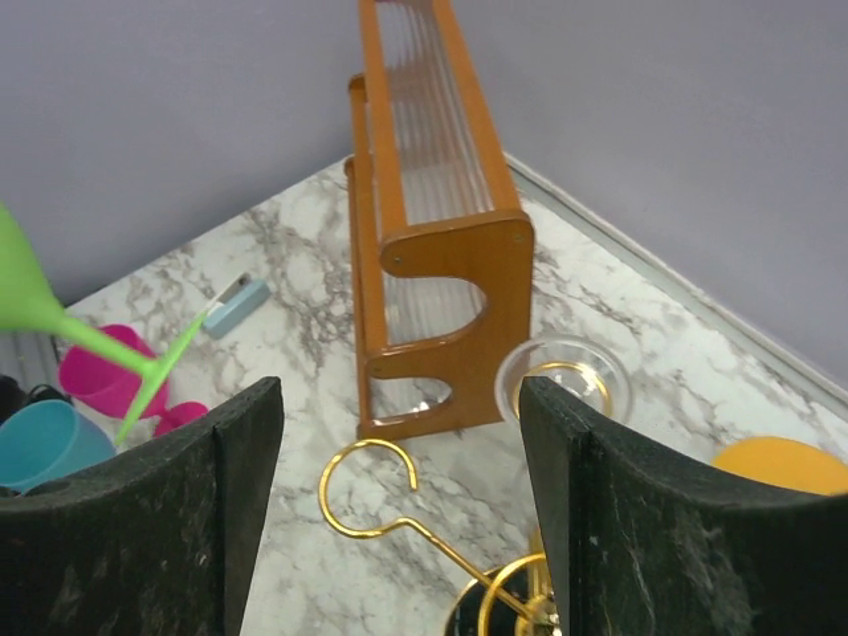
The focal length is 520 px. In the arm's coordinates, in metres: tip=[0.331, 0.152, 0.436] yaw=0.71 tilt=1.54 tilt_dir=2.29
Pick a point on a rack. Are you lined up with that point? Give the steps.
Rack: pixel (443, 239)
Going straight down, the gripper lands at: (471, 611)
Gap right in the image ≈ 0.007 m (measured parallel to the ground, though from here the point appears left of the landing spot)
Gap up in the image ≈ 0.183 m
Image right, in the arm's axes = (cos(yaw), sin(yaw)) = (cos(0.71), sin(0.71)) = (0.758, 0.652)
Image up, in the arm's axes = (-sin(yaw), cos(yaw)) = (-0.652, 0.758)
Move = gap right × image right + gap up × image up = 0.007 × (0.758, 0.652) + 0.183 × (-0.652, 0.758) = (-0.114, 0.143) m
Goal = tip + move = (0.331, 0.152) + (-0.114, 0.143) = (0.217, 0.295) m
Distance to move = √((-0.114)² + 0.143²) = 0.183 m
Lined up (within 0.02 m)? 0.183 ≥ 0.02, so no
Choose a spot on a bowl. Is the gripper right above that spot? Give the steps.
Bowl: pixel (573, 361)
Going straight down, the gripper lands at: (471, 611)
Gap right in the image ≈ 0.074 m
Gap up in the image ≈ 0.077 m
Image right, in the arm's axes = (cos(yaw), sin(yaw)) = (cos(0.71), sin(0.71)) = (0.758, 0.652)
Image up, in the arm's axes = (-sin(yaw), cos(yaw)) = (-0.652, 0.758)
Move = gap right × image right + gap up × image up = 0.074 × (0.758, 0.652) + 0.077 × (-0.652, 0.758) = (0.006, 0.107) m
Goal = tip + move = (0.331, 0.152) + (0.006, 0.107) = (0.337, 0.259) m
Distance to move = √(0.006² + 0.107²) = 0.107 m
Lined up (within 0.02 m)? 0.107 ≥ 0.02, so no
